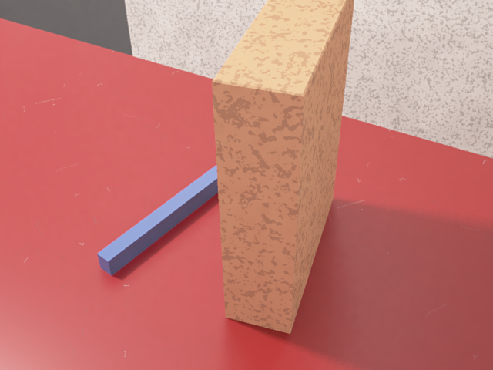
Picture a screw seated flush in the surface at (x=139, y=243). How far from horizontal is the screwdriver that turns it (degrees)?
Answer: 1°
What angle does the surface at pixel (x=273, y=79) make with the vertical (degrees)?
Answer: 90°
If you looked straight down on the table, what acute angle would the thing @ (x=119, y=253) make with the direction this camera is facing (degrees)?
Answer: 40°
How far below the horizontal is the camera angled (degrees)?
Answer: 41°
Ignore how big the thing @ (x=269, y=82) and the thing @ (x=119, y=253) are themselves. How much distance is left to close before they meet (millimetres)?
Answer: 36 mm
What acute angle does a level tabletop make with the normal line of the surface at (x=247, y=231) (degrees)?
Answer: 0°
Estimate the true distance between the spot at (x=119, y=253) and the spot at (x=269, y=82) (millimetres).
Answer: 193 mm
